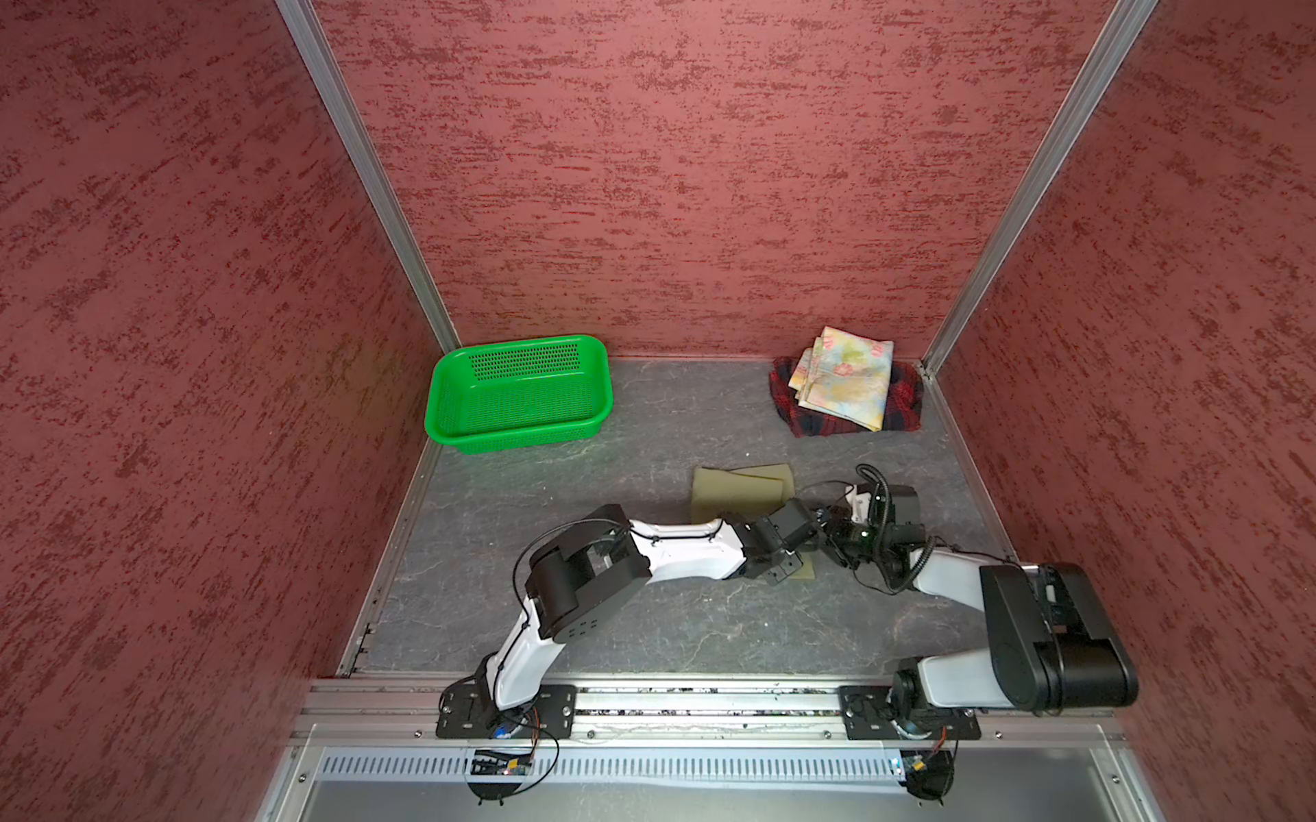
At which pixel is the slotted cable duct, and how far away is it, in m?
(884, 765), 0.718 m
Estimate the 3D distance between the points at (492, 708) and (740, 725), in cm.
36.7
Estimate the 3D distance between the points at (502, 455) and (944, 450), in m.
0.96
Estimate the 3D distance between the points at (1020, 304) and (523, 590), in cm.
108.9
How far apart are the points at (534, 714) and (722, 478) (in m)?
0.50
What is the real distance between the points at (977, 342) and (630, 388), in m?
0.79
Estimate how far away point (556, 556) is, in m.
0.53
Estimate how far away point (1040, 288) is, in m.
0.92
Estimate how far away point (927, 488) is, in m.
1.02
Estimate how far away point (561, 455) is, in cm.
106.4
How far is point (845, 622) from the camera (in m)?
0.85
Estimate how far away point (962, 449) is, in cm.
114.2
